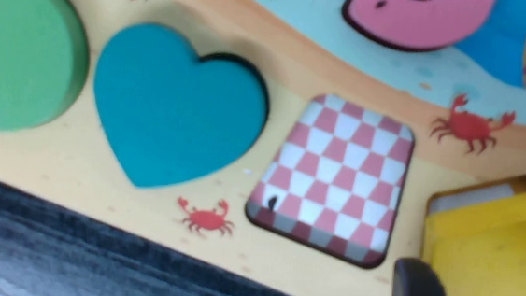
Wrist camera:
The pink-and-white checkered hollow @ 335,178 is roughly 0.024 meters across.
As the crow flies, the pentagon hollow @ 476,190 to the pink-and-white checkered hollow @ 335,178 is 0.025 meters.
